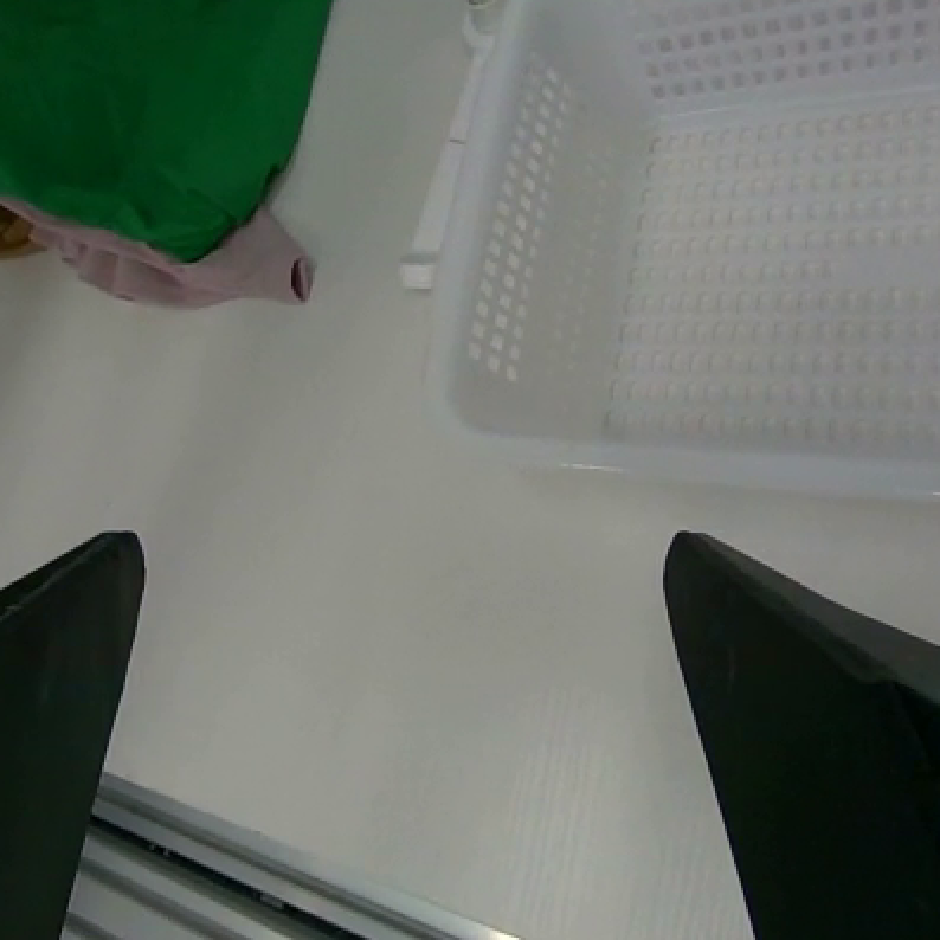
the basket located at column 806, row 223 distance from fingertips: 0.37 m.
